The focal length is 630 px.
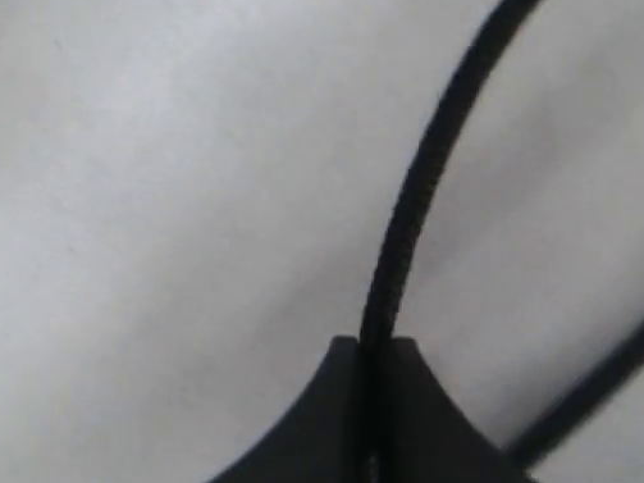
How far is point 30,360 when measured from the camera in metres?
0.150

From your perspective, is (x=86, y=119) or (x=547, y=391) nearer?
(x=86, y=119)

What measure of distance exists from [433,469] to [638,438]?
0.389 feet

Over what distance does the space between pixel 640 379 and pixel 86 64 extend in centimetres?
15.2

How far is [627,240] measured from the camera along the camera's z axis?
0.492 ft

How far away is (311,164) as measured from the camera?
5.57 inches

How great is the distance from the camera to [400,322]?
5.99 inches

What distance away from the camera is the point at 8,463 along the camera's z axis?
0.155 meters

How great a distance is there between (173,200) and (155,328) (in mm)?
31

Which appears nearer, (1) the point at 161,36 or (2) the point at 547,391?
(1) the point at 161,36

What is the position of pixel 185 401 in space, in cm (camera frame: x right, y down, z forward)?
(-3.3, 3.8, 15.4)

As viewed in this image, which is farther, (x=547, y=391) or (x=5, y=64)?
(x=547, y=391)

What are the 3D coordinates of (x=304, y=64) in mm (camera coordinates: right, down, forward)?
(-4, -38, 136)

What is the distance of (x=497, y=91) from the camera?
139mm

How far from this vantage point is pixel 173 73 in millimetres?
136

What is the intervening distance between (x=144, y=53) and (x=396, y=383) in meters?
0.086

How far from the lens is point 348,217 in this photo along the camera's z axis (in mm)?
145

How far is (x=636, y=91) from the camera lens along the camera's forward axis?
14.0 centimetres

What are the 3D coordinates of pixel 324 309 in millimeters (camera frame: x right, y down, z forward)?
(1, 16, 150)

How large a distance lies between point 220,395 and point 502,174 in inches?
3.34

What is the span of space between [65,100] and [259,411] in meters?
0.083
